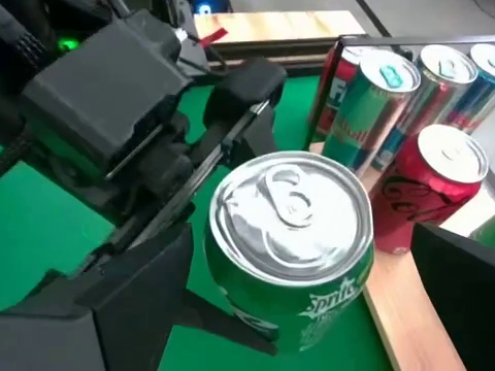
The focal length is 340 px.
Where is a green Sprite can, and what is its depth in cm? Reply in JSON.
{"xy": [288, 233], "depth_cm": 11.8}
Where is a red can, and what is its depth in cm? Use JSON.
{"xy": [432, 176], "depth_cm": 23.9}
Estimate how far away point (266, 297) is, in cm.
11.6
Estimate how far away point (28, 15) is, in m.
0.134
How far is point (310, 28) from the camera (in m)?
0.605
